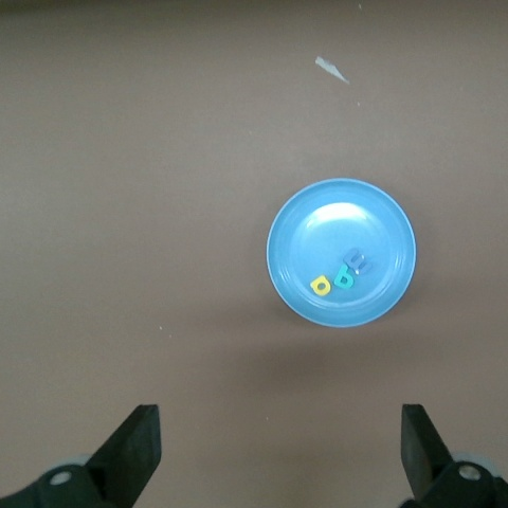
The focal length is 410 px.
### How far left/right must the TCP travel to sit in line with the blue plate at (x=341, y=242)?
right 5.5 cm

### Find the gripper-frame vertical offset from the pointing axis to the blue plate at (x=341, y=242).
up 4.8 cm

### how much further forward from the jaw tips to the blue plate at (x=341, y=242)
~40.4 cm

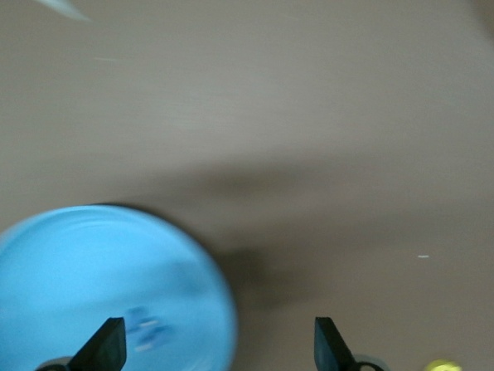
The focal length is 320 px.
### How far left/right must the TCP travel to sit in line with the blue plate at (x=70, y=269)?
left 12.6 cm

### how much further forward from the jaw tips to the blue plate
~9.0 cm

